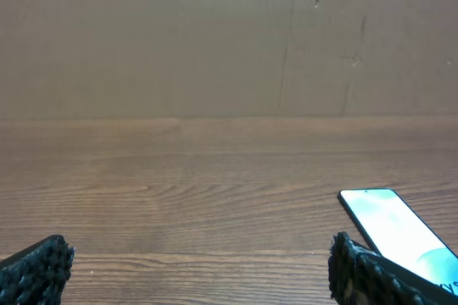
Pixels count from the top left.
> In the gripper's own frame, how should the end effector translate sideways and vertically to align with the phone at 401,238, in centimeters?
Right 22.0 centimeters and down 14.6 centimeters
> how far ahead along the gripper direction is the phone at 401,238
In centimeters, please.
15.9 centimeters
